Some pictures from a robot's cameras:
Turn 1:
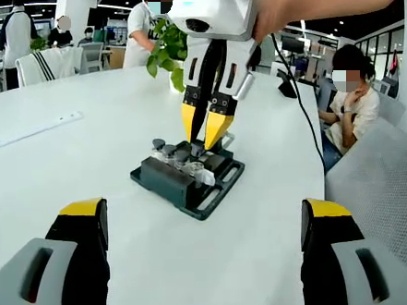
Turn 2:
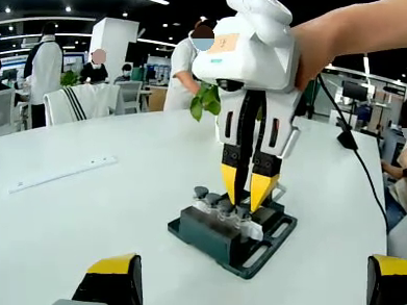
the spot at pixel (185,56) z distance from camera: 58.4 inches.
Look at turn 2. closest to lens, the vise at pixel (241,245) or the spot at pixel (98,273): The spot at pixel (98,273).
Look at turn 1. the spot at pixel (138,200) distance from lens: 10.1 inches.
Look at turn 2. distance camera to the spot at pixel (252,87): 7.3 inches.
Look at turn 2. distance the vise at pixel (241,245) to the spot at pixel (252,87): 6.7 inches.
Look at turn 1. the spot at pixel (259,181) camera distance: 12.9 inches.
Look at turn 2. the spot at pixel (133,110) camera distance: 120.8 inches.
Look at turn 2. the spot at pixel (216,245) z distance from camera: 9.0 inches.
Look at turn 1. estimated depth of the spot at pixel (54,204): 8.1 inches.
